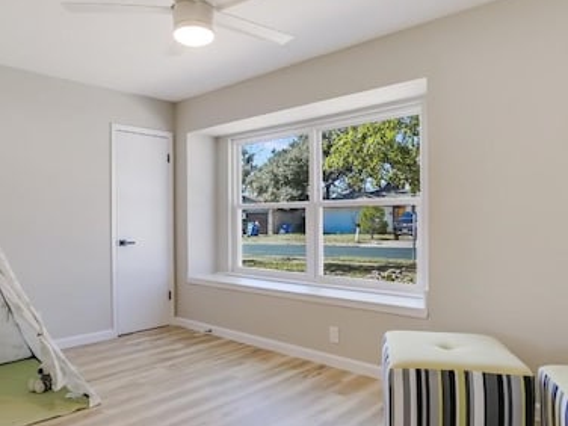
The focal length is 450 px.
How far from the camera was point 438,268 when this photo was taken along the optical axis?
3.02 m

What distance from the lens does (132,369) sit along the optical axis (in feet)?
11.2

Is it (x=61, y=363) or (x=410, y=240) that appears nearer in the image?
(x=61, y=363)

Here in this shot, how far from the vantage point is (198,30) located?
7.14 feet

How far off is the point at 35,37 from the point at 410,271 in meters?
3.29

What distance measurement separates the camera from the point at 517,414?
2.10 meters

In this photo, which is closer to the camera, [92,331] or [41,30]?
[41,30]

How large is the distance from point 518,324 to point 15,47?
388 cm

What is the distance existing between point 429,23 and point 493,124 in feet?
2.66

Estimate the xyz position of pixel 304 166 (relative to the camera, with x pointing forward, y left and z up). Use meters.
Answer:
(4.39, -0.19, 0.45)

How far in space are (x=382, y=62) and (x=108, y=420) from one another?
2.98m

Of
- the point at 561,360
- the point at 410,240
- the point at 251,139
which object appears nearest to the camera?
the point at 561,360

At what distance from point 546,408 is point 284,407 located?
1421mm

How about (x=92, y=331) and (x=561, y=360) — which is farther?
(x=92, y=331)

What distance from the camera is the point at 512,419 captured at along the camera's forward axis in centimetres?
211

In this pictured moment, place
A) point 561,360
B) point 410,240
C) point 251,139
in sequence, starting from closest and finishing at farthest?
1. point 561,360
2. point 410,240
3. point 251,139

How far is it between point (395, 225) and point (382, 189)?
320 mm

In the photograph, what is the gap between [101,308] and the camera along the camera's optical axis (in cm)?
421

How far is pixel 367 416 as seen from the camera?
2.70 m

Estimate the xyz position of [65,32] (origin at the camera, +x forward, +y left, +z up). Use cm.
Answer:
(298, 150, 123)

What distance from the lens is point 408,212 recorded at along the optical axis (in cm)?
367

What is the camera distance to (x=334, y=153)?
4168mm

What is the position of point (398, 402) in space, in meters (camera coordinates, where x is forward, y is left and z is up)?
(2.20, -0.55, -0.92)
